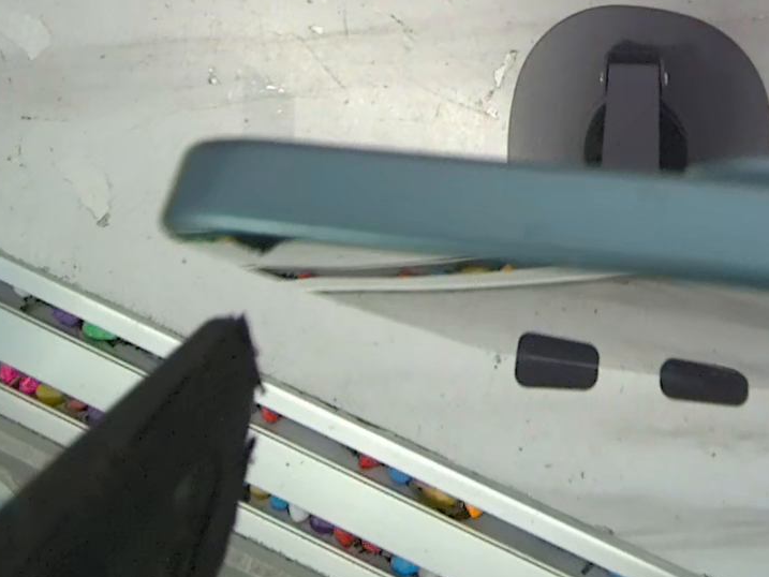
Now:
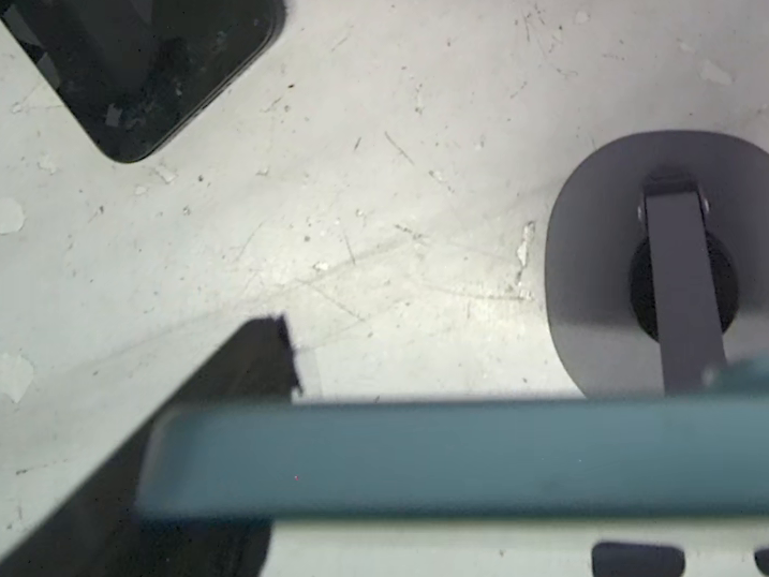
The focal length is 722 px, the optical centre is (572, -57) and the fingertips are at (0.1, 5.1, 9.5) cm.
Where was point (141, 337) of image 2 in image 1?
[146, 39]
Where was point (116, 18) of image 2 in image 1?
out of view
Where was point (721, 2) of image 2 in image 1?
out of view
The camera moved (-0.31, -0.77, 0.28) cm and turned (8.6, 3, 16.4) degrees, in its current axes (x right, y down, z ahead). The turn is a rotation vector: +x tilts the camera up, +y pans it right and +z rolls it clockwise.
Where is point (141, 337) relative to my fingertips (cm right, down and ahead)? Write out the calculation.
In image 1: (146, 39)
Lens distortion: small, but non-square pixels can throw off triangulation
Depth ≈ 22.9 cm
Right of the camera ≈ -13.7 cm
Down from the camera ≈ 11.7 cm
From the fingertips = (right, down, depth) - fingertips = (-13.7, 11.7, 22.9) - (0.1, 5.1, 9.5) = (-13.8, 6.6, 13.4) cm
If I closed now, would that point be between the fingertips? no
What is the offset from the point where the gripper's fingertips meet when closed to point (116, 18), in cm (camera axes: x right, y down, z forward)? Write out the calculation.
In image 1: out of view, so can't triangulate
Depth ≈ 22.5 cm
Right of the camera = (x - centre x) * depth / focal length = (116 - 572) * 22.5 / 722 = -14.2 cm
Down from the camera = (y - centre y) * depth / focal length = (18 - (-57)) * 22.5 / 722 = 2.3 cm
From the fingertips = (right, down, depth) - fingertips = (-14.2, 2.3, 22.5) - (0.1, 5.1, 9.5) = (-14.3, -2.8, 13.0) cm
If I closed now, would that point be between the fingertips? no
